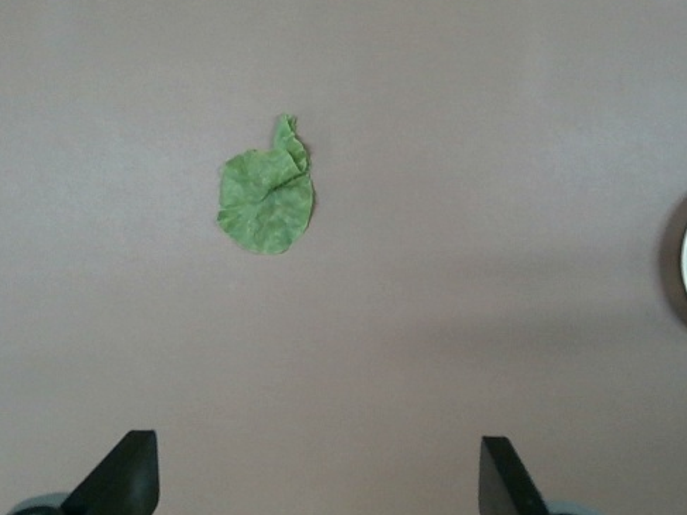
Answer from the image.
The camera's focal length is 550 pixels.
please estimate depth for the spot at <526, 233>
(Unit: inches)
About 23.8 inches

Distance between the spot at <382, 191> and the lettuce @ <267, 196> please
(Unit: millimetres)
About 126 millimetres

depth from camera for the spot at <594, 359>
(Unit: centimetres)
About 61.6 centimetres

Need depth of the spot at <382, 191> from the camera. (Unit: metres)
About 0.602 metres

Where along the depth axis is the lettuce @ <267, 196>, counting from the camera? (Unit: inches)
About 23.5 inches

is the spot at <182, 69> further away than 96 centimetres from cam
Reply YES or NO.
NO

